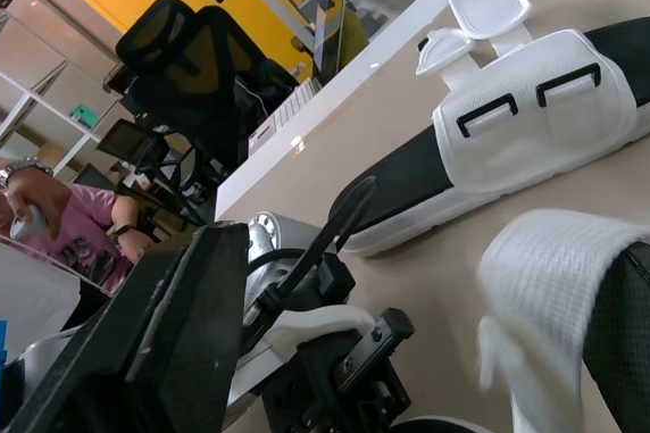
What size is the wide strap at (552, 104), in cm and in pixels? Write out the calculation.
True size ≈ 9.4 cm
Edges: (441, 152), (622, 75)
Size in pixels = sqrt((622 - 441)^2 + (152 - 75)^2) = 197 px
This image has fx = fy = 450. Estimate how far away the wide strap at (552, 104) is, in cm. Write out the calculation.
Distance = focal length * true size / size in pixels = 450 * 9.4 / 197 = 21.5 cm
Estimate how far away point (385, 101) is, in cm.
46.7
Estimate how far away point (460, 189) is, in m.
0.266
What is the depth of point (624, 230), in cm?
7.7
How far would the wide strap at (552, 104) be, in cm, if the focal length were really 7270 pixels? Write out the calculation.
Distance = focal length * true size / size in pixels = 7270 * 9.4 / 197 = 346.9 cm
